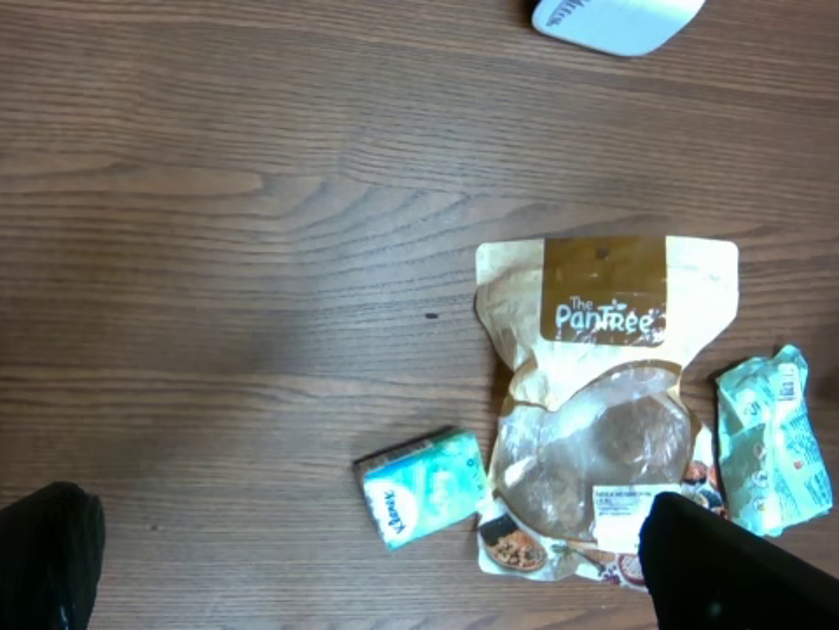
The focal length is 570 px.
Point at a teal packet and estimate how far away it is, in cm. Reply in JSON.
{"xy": [773, 466], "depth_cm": 39.0}
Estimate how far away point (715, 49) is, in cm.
39.6
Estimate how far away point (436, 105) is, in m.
0.36
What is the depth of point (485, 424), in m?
0.38
